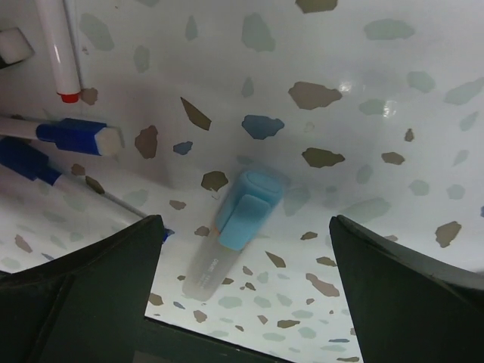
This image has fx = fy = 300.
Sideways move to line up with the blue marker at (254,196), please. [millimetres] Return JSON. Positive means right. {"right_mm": 4}
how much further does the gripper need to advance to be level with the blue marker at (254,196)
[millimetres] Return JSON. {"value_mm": 5}
